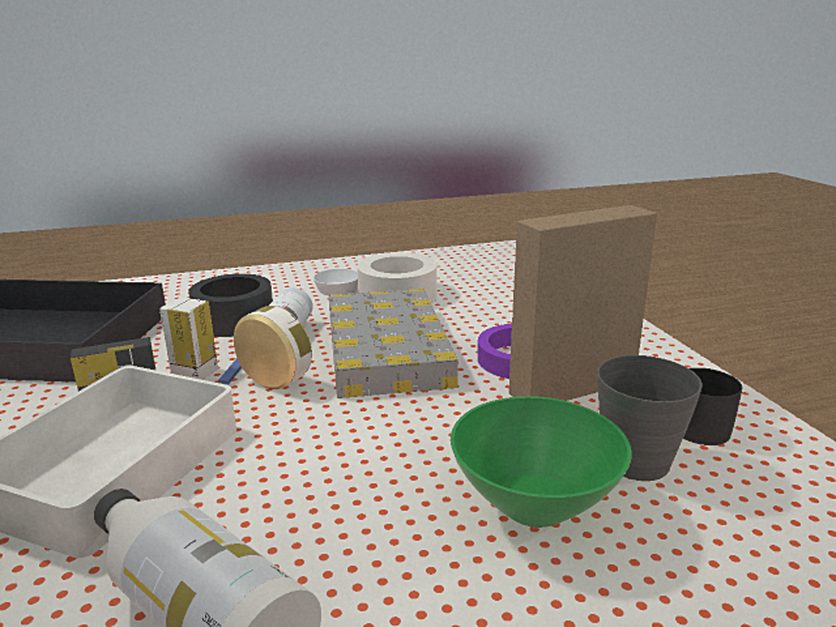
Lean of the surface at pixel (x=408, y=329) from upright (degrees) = 90 degrees
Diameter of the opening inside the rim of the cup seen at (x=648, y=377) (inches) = 3 inches
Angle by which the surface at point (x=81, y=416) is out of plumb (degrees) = 0 degrees
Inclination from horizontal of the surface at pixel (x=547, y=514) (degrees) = 56 degrees
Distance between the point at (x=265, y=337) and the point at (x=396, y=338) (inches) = 6 inches
